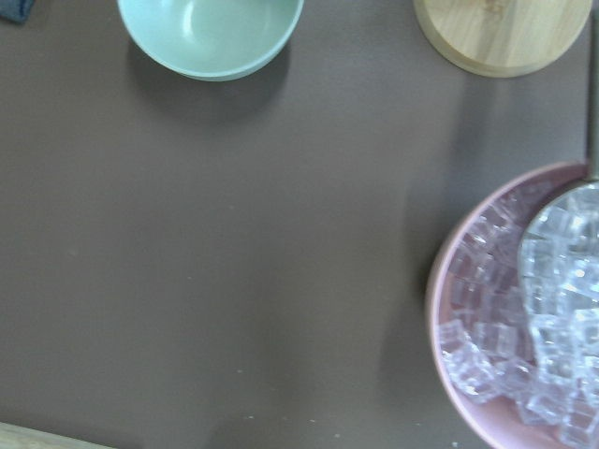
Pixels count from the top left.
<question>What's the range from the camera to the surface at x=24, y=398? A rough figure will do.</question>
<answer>14 inches or so.</answer>
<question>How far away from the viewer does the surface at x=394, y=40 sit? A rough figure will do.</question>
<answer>Roughly 14 inches from the viewpoint.</answer>
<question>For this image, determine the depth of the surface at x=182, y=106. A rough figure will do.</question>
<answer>About 14 inches.</answer>
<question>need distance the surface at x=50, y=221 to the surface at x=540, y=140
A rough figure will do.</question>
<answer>approx 16 inches</answer>
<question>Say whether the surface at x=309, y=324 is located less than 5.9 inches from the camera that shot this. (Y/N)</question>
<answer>N</answer>
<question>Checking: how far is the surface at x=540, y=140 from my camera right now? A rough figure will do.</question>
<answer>The depth is 14 inches.</answer>
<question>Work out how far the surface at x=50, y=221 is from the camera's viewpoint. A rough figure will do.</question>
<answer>Its depth is about 14 inches.</answer>
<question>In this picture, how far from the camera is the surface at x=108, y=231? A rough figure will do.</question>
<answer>14 inches, roughly.</answer>
